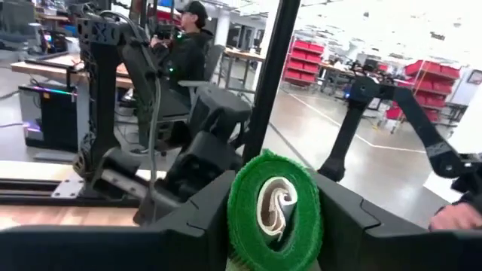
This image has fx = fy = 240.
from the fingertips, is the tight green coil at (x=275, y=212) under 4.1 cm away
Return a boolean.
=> True
